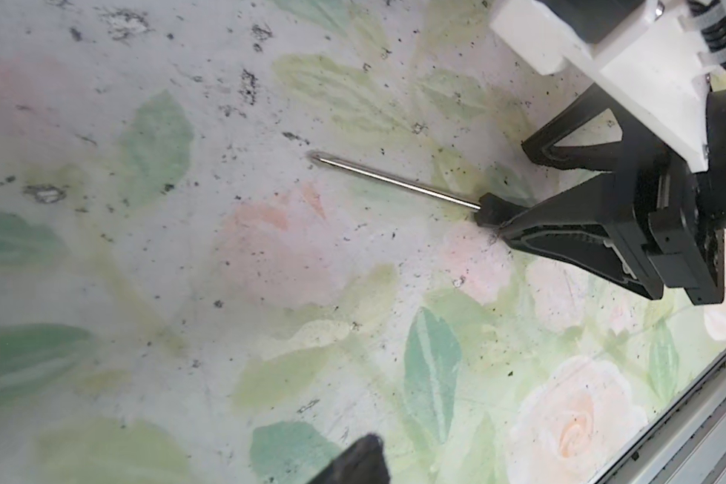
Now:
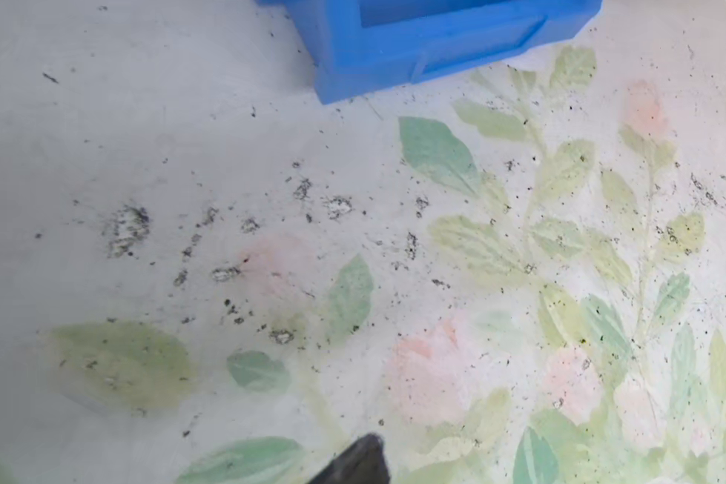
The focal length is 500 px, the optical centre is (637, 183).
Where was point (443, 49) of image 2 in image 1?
out of view
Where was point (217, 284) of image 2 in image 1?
out of view
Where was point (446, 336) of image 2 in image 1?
[307, 202]
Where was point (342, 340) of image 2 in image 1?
[149, 202]
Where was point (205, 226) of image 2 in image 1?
out of view
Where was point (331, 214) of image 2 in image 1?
[115, 33]
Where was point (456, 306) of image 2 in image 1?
[319, 167]
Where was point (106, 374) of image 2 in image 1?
out of view
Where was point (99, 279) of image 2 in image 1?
out of view
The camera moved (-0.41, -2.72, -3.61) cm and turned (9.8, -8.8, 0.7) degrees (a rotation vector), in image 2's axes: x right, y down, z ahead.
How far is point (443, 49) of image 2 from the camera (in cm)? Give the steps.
Match in image 1: out of view, so can't triangulate
Estimated depth ≈ 23.6 cm
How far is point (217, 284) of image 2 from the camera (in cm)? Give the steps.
Match in image 1: out of view, so can't triangulate
Estimated depth ≈ 20.0 cm
